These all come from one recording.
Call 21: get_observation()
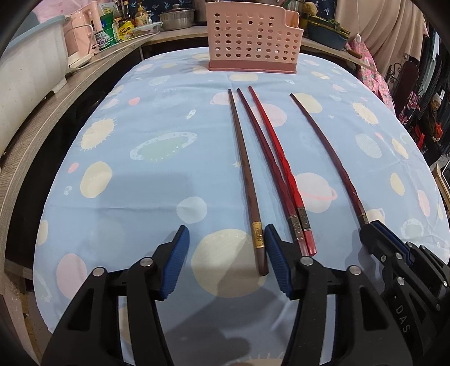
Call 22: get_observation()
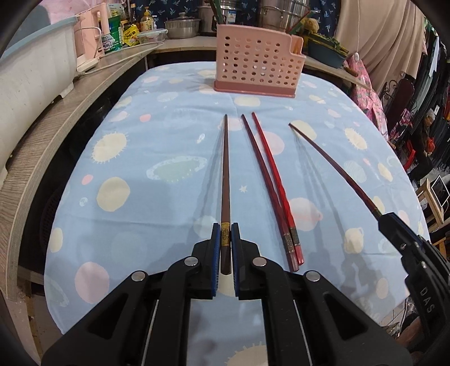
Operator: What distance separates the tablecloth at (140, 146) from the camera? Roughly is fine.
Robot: 0.22 m.
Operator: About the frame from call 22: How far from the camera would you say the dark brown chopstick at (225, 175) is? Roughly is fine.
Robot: 0.19 m.
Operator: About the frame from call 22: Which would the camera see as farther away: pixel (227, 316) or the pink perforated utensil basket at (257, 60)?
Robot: The pink perforated utensil basket at (257, 60).
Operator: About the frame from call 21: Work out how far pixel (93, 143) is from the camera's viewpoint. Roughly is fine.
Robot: 0.18 m.
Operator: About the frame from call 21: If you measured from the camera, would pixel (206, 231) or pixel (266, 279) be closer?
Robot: Pixel (266, 279).
